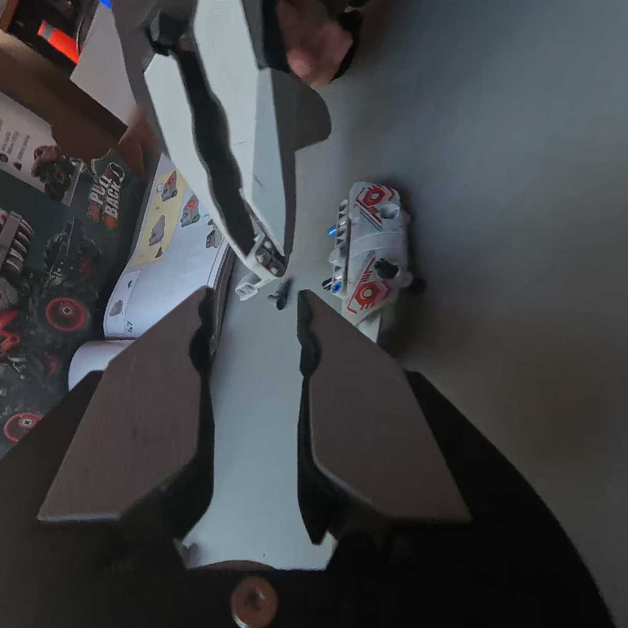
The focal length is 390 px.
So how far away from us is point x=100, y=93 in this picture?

About 52.6 cm.

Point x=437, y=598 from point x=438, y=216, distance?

About 15.9 cm.

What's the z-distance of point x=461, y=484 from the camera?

About 7.2 cm.

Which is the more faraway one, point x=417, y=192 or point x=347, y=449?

Point x=417, y=192.

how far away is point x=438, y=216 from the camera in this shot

About 18.5 cm.

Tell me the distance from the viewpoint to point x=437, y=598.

About 5.2 cm.

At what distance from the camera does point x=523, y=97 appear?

About 18.3 cm.

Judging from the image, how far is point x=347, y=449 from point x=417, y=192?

About 15.0 cm.

